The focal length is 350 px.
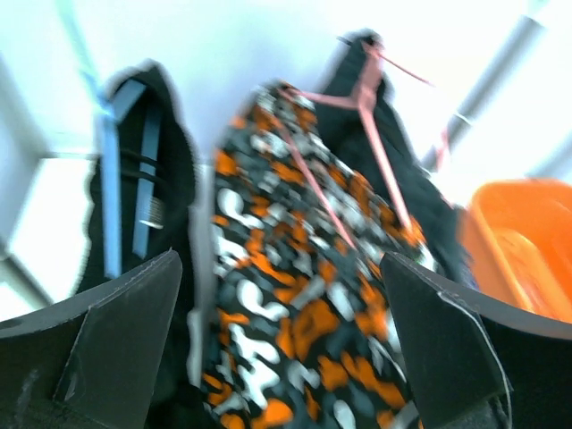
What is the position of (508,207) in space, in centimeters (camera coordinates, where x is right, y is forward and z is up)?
(44.4, 69.1, 2.0)

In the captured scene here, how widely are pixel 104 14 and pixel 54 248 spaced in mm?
377

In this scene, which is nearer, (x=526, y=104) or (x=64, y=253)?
(x=64, y=253)

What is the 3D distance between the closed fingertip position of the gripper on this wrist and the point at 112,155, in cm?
15.0

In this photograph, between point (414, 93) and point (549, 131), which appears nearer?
point (414, 93)

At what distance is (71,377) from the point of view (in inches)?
2.90

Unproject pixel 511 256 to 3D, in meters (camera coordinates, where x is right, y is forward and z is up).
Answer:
(0.465, 0.715, -0.080)

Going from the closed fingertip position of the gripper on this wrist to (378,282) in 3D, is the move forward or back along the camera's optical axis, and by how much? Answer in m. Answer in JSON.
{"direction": "forward", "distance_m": 0.135}

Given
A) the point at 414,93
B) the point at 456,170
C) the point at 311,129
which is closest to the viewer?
the point at 311,129

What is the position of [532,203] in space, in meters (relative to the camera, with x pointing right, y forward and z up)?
(0.485, 0.682, 0.028)

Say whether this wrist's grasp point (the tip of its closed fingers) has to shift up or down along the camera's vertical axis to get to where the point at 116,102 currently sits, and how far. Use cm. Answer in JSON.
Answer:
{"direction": "up", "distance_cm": 12.2}

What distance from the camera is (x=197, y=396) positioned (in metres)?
0.431

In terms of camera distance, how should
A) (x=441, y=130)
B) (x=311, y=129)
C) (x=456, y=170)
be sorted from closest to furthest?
(x=311, y=129) → (x=441, y=130) → (x=456, y=170)

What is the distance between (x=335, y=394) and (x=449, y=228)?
0.620ft

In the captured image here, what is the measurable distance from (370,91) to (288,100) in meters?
0.108

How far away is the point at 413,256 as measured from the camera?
0.826ft

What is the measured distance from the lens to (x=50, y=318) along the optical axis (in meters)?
0.079

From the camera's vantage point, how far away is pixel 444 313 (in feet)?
0.311

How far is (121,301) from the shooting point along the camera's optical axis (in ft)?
0.315

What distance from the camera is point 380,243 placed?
295mm

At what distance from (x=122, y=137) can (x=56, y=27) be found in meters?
0.337

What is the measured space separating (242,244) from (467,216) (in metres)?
0.383

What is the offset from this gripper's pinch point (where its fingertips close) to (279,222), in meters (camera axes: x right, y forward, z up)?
(-0.009, 0.311, 0.012)

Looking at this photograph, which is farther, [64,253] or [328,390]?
[64,253]

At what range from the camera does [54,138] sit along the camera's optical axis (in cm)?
67.9

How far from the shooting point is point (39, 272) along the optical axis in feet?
1.810

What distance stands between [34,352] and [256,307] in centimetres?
37.2
